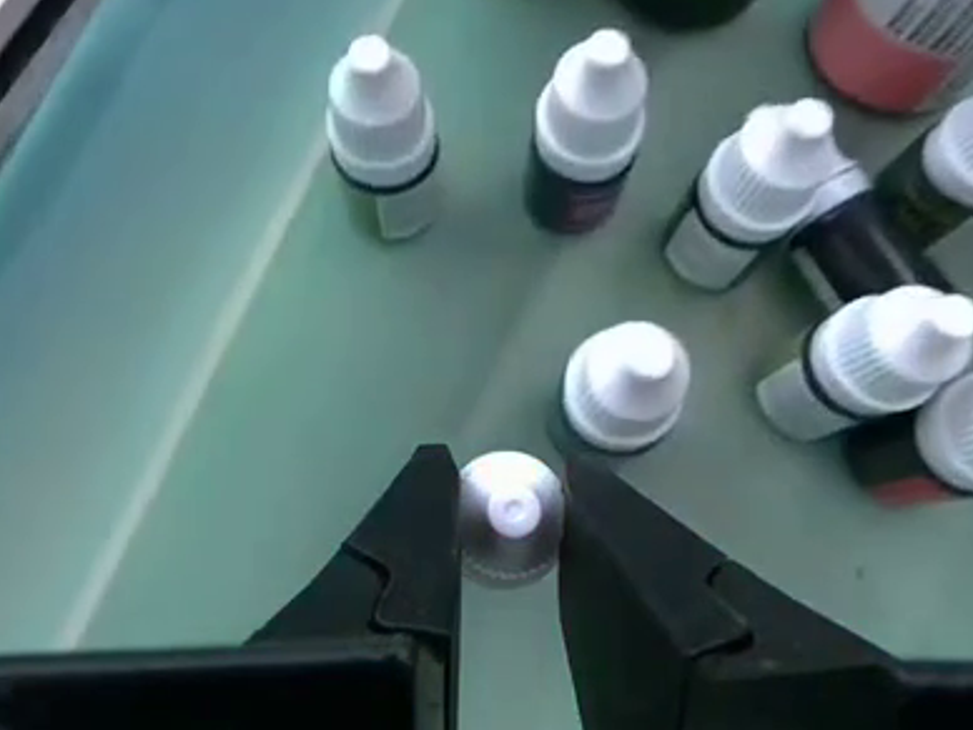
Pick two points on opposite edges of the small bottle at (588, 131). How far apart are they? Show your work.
Real size ≈ 1.7 cm
Endpoints: (536, 125), (640, 138)
Apparent size = sqrt((640 - 536)^2 + (138 - 125)^2) = 105 px
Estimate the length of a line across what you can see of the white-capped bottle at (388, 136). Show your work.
Real size ≈ 1.8 cm
Endpoints: (329, 148), (435, 127)
Apparent size = sqrt((435 - 329)^2 + (148 - 127)^2) = 108 px
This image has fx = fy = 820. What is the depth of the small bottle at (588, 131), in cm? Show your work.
Depth = focal length * real size / apparent size = 820 * 1.7 / 105 = 13.3 cm
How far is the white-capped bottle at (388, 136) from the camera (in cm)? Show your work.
Depth = focal length * real size / apparent size = 820 * 1.8 / 108 = 13.7 cm
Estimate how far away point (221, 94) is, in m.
0.172
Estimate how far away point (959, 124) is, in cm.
13.0
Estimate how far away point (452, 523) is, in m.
0.084
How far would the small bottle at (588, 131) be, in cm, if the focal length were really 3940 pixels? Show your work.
Depth = focal length * real size / apparent size = 3940 * 1.7 / 105 = 63.8 cm
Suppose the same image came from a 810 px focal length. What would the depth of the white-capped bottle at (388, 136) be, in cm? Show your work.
Depth = focal length * real size / apparent size = 810 * 1.8 / 108 = 13.5 cm
